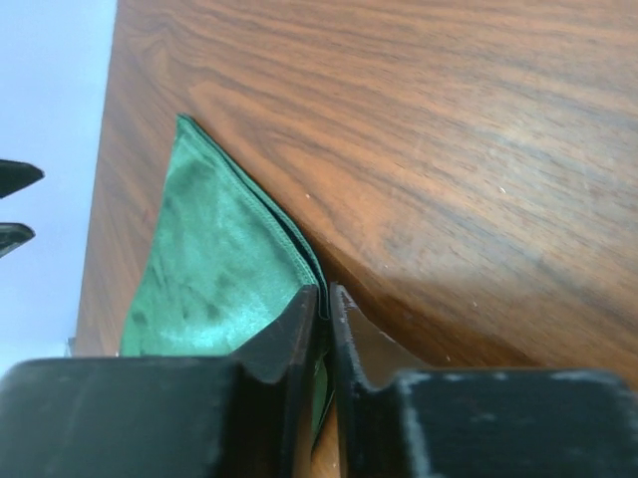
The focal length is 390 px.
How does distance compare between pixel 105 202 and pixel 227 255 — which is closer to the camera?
pixel 227 255

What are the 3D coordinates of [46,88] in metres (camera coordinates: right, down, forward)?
(-0.346, -0.194, 0.478)

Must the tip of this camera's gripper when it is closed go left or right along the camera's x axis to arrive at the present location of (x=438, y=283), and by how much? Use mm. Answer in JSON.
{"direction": "right", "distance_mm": 39}

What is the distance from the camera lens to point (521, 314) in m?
0.113

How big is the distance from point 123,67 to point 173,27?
157 millimetres

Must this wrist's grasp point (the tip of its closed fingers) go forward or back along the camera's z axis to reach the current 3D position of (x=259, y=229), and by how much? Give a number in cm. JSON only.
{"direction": "forward", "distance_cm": 6.7}

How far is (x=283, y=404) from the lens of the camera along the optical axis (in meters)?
0.052

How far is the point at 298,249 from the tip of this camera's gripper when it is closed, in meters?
0.042

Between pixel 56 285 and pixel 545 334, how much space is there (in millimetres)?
727

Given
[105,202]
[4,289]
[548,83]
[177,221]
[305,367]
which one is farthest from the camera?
[4,289]

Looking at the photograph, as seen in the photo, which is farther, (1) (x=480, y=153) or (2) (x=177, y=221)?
(2) (x=177, y=221)

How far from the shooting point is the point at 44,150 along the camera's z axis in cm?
51.2

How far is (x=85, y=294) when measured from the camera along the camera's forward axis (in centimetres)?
59.9

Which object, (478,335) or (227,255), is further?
(227,255)

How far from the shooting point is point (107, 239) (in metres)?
0.491

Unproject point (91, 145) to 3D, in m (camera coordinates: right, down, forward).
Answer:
(-0.326, -0.137, 0.536)

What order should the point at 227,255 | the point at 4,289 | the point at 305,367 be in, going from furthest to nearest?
the point at 4,289, the point at 227,255, the point at 305,367

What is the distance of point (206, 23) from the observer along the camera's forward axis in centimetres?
27.2

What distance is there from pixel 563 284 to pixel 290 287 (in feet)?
0.401

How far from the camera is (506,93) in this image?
116 mm

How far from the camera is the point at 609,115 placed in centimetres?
9.7

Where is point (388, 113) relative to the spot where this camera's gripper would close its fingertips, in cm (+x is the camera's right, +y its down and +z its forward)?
(2.5, -6.9, 0.1)

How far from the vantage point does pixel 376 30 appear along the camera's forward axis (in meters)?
0.155

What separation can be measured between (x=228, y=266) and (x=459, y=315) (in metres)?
0.154

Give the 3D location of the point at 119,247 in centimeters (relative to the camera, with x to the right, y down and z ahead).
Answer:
(-23.9, 0.3, 44.8)

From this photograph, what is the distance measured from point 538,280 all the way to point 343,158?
3.64 inches
